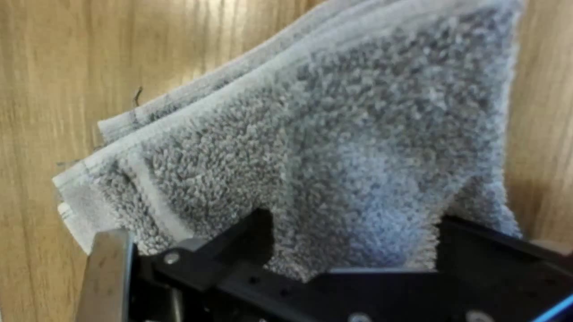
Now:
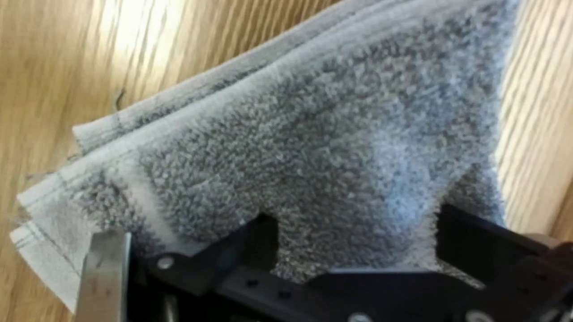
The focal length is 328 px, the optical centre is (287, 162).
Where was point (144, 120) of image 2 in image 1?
moved
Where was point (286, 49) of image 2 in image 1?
moved
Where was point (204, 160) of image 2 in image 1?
moved
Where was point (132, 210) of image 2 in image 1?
moved
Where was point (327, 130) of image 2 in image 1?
moved
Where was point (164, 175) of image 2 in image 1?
moved
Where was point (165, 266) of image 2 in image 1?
on the gripper
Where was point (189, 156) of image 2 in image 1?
moved
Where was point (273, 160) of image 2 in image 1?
moved
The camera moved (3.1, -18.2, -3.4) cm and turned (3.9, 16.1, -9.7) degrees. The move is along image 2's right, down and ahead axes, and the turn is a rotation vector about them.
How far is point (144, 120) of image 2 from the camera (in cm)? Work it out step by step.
In image 1: it moved, so can't triangulate
Estimated depth ~ 12.1 cm
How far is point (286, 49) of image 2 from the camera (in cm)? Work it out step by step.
In image 1: it moved, so can't triangulate
Estimated depth ~ 11.8 cm
